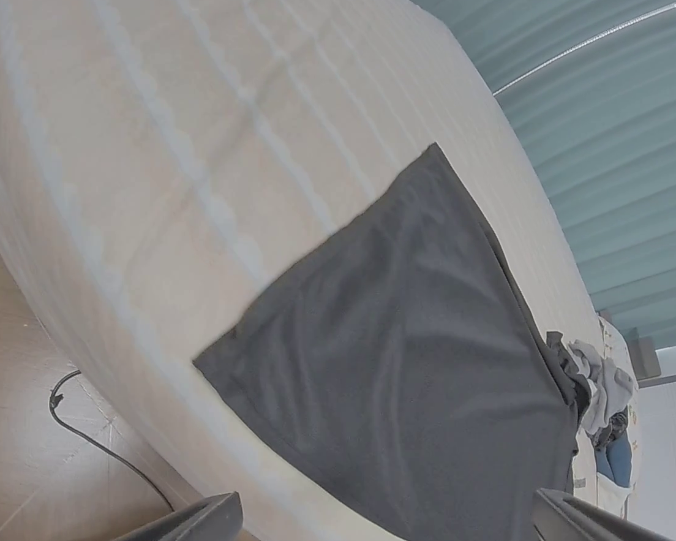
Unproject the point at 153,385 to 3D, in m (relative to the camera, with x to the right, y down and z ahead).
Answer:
(-0.106, 0.059, 0.160)

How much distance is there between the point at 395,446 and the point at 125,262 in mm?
207

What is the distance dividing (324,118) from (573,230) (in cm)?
166.3

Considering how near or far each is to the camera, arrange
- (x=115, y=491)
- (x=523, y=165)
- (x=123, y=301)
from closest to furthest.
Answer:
(x=123, y=301), (x=115, y=491), (x=523, y=165)

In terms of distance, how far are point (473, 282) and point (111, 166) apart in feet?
1.171

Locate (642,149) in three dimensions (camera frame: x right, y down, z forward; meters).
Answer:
(1.365, -0.662, 1.079)

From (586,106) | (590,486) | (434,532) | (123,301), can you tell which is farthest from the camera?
(586,106)

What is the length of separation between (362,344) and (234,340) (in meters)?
0.089

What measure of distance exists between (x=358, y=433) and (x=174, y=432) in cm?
11.9

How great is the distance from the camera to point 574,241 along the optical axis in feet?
4.720

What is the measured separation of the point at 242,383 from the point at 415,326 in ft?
0.513

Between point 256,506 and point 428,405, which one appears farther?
point 428,405

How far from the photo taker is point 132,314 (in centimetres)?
15.3

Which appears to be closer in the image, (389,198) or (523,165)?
(389,198)

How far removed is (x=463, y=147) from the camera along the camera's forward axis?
1.816ft

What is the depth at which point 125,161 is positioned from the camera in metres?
0.171

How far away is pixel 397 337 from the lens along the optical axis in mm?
243

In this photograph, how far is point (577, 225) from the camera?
1.400 m

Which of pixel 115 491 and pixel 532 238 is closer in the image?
pixel 115 491

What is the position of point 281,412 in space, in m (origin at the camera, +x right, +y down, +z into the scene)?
(-0.033, 0.078, 0.168)

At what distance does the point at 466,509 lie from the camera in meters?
0.217

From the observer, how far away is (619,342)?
3.552 feet

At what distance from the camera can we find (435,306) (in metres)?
0.294
